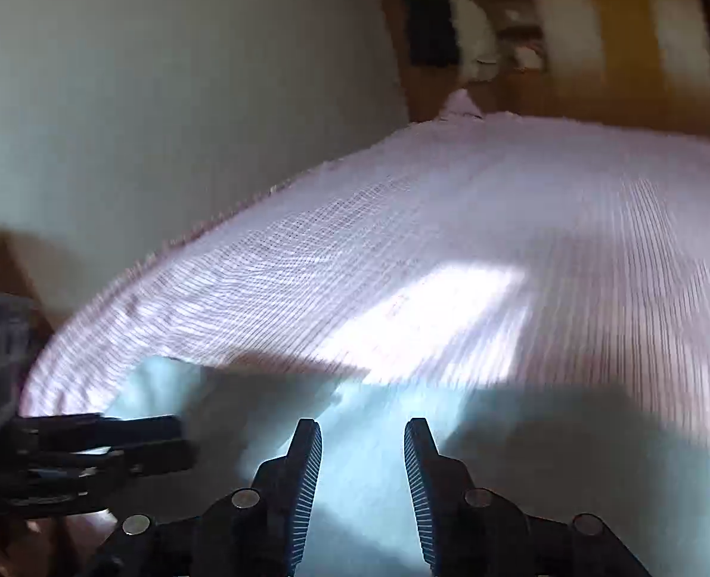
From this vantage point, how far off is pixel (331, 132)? I'd estimate 2626mm.
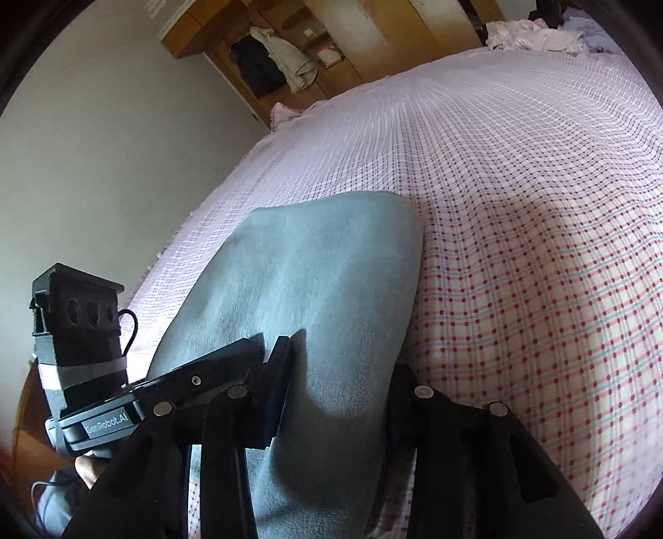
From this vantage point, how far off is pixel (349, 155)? I'd estimate 357mm.
